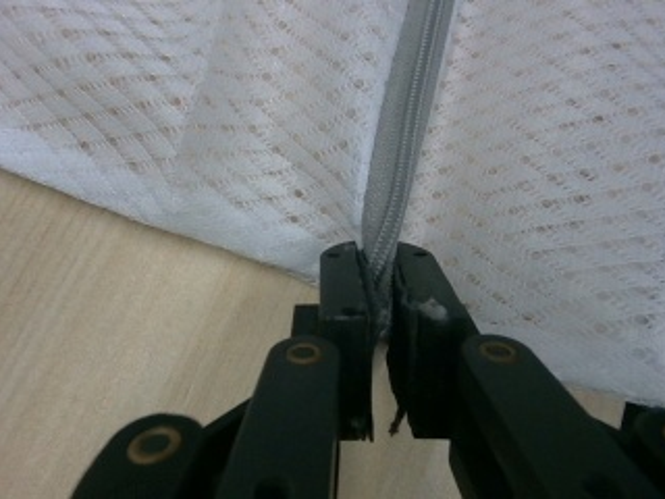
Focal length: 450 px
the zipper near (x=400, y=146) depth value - 4.4 inches
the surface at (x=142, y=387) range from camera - 4.4 inches
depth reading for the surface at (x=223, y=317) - 4.7 inches
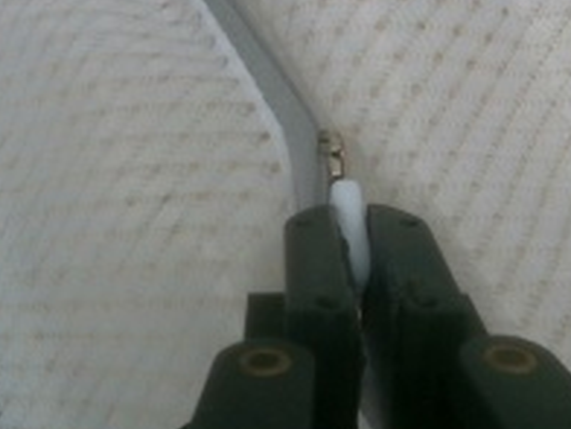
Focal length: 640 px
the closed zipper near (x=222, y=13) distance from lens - 6.2 inches
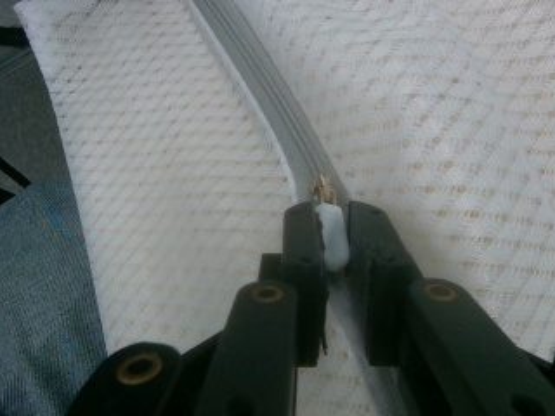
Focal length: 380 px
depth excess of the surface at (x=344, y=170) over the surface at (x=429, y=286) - 1.9 inches
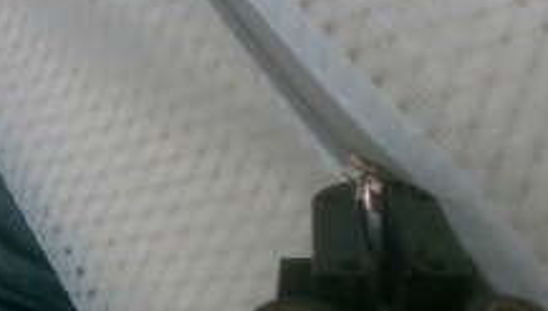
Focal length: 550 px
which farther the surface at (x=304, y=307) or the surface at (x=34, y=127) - the surface at (x=34, y=127)
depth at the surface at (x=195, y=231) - 5.6 inches
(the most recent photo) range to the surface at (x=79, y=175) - 6.5 inches
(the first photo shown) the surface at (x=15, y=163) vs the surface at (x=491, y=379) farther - the surface at (x=15, y=163)
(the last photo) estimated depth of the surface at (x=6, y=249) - 10.9 inches
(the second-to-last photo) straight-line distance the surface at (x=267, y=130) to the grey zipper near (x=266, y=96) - 0.6 inches
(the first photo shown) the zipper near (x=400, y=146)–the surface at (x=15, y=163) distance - 4.0 inches
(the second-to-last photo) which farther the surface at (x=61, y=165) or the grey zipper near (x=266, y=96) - the surface at (x=61, y=165)
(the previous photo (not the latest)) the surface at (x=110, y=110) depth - 6.5 inches
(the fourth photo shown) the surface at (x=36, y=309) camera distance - 10.9 inches
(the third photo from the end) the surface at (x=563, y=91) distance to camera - 5.7 inches
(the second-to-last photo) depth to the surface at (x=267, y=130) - 5.1 inches
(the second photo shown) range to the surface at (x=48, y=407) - 5.8 inches
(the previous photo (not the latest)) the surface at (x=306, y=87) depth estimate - 5.1 inches
